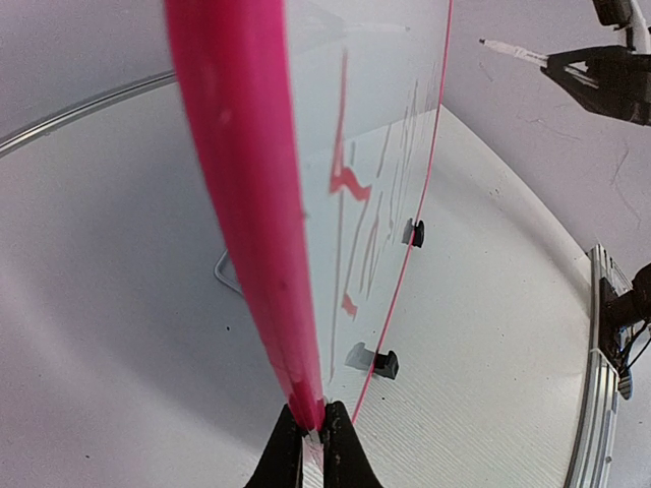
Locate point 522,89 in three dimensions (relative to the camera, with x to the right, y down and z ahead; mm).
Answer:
(402, -289, 554)

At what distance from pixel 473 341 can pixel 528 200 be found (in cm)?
38.8

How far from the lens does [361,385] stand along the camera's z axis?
0.271 meters

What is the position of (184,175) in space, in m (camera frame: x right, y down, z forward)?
(-0.130, -0.061, 0.320)

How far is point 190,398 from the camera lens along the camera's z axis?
0.217m

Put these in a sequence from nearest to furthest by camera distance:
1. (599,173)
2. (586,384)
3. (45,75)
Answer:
1. (45,75)
2. (586,384)
3. (599,173)

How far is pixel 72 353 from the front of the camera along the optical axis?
0.197 m

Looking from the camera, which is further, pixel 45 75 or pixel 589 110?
pixel 45 75

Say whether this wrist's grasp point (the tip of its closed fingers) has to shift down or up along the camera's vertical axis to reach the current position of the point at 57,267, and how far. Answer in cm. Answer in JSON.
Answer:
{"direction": "up", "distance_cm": 2.8}

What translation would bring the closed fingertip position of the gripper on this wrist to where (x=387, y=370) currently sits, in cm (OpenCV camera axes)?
(5.6, 5.5, 16.8)

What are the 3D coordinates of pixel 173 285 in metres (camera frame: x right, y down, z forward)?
(-0.114, 0.038, 0.258)

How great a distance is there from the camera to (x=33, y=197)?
0.241m

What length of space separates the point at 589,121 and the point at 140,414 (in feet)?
2.579

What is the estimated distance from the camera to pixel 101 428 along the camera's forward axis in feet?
0.586

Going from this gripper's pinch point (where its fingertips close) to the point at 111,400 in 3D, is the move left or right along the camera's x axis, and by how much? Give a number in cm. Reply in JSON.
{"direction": "left", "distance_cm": 14.2}

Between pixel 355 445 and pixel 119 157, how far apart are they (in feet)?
1.101

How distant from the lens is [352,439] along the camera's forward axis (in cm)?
7.1

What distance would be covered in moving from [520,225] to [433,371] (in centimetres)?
35.1

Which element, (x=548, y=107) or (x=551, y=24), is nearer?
(x=551, y=24)

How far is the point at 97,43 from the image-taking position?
0.287m

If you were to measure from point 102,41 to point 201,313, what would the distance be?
1.037 ft

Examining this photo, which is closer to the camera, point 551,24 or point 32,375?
point 32,375

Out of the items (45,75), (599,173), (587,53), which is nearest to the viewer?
(587,53)

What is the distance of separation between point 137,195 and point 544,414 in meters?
0.514

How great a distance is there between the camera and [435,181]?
47.8cm

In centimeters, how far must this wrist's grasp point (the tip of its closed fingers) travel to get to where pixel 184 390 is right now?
16.7

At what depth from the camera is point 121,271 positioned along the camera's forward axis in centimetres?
24.6
